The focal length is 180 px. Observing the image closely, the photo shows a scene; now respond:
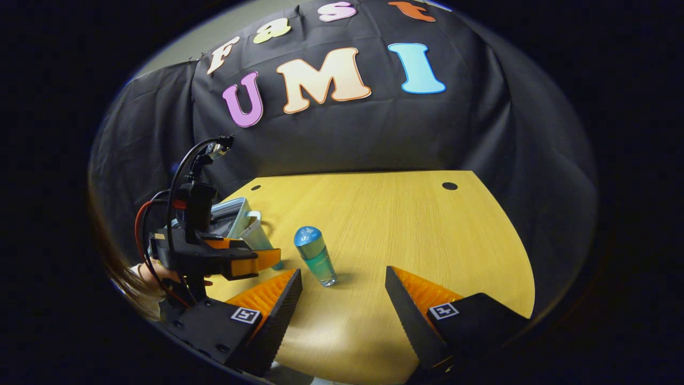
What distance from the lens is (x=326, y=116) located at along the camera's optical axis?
60.5 cm

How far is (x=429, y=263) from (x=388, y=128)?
540mm

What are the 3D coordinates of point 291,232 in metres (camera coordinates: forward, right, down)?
(0.443, -0.136, 0.106)

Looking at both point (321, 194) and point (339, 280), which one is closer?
point (339, 280)

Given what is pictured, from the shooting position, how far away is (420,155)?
0.622 meters

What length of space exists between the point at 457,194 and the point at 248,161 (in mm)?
955

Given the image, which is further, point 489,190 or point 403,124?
point 489,190

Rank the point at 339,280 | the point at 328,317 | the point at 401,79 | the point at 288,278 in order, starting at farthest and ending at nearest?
1. the point at 401,79
2. the point at 339,280
3. the point at 328,317
4. the point at 288,278

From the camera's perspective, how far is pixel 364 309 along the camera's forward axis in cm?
22.6

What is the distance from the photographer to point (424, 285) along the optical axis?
0.105 m

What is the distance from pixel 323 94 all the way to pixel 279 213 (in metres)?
0.532

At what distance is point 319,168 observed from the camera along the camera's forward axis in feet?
2.471

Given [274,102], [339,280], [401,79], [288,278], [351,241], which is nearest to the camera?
[288,278]

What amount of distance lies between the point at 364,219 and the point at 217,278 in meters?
0.439

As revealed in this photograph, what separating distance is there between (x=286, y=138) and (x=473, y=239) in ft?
2.576

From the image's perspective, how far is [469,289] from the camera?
0.647ft

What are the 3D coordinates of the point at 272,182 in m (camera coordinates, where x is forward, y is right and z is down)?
(0.796, -0.343, -0.090)

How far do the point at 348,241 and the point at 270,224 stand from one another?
0.256 metres

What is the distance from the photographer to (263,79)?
537mm

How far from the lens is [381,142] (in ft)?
2.055

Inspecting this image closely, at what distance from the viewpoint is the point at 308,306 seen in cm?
24.3

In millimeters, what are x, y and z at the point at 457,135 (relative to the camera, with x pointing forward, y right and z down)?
(537, 468, -291)

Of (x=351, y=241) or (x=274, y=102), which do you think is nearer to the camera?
(x=351, y=241)
